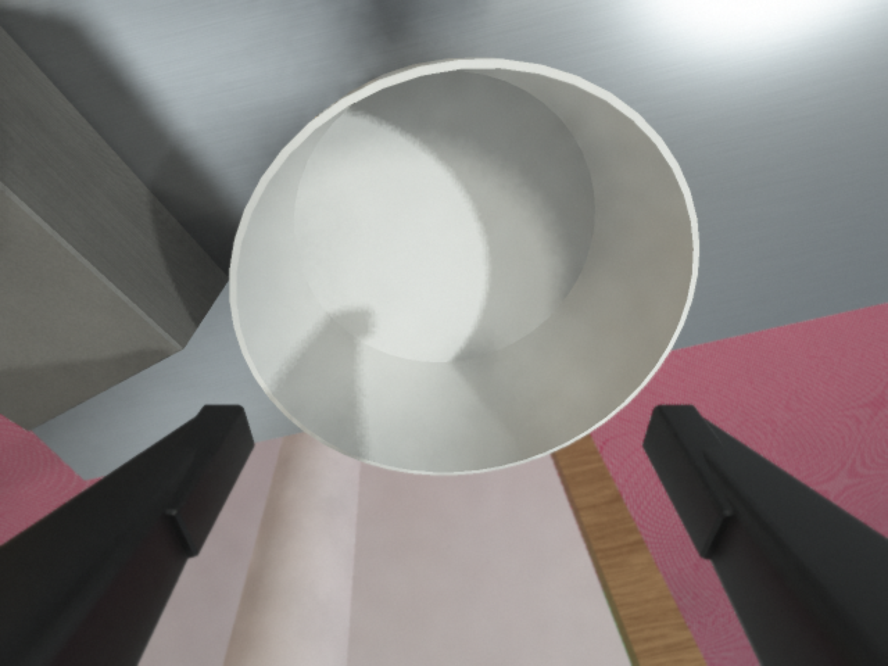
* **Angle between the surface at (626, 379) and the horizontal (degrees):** 89
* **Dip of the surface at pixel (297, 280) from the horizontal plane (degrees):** 83
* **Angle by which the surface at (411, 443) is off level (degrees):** 88
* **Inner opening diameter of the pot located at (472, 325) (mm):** 108
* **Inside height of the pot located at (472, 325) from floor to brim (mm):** 52
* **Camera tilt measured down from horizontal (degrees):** 56
